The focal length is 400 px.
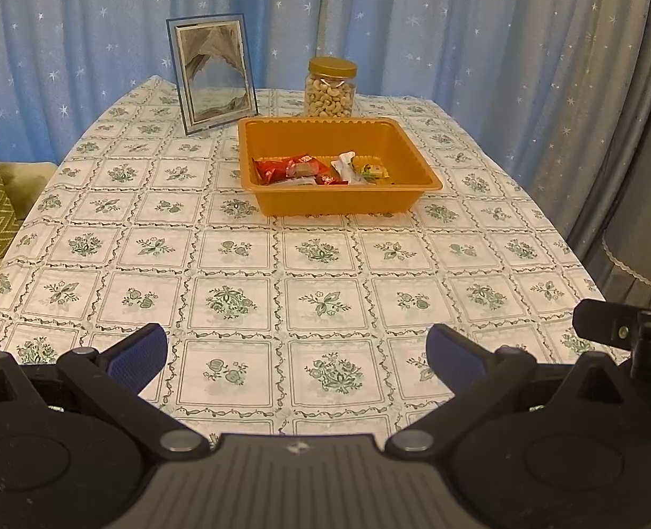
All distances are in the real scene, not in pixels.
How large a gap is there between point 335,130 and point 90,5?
75.4 cm

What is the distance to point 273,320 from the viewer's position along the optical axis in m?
0.405

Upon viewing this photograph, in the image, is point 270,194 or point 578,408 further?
point 270,194

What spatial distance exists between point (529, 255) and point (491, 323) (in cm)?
16.9

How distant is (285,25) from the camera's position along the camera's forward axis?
827 millimetres

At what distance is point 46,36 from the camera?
0.721m

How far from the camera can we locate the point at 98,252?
0.437 metres

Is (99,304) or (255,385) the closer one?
(255,385)

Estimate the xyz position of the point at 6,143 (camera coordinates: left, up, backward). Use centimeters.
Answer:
(102.4, 36.8, -92.2)

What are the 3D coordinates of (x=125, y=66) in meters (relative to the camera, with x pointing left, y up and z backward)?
(0.530, 0.521, -0.860)

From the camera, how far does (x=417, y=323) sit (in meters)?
0.421

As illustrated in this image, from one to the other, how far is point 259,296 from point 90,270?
0.681 ft

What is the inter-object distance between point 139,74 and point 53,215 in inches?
23.88

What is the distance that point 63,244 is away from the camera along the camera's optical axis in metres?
0.435

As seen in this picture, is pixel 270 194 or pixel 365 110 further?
pixel 365 110

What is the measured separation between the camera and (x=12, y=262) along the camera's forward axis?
0.393 m

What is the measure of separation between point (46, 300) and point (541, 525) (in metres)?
0.476

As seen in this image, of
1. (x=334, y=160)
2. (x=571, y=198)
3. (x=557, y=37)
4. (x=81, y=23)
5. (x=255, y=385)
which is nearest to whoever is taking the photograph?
(x=255, y=385)

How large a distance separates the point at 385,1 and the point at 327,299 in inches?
33.50

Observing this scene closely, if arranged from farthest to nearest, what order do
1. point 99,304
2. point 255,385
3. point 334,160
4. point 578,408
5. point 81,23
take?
point 81,23
point 334,160
point 99,304
point 255,385
point 578,408

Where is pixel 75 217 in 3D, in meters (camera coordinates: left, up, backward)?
(0.352, 0.061, -0.477)

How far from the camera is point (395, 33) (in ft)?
2.963

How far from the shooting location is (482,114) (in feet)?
3.714
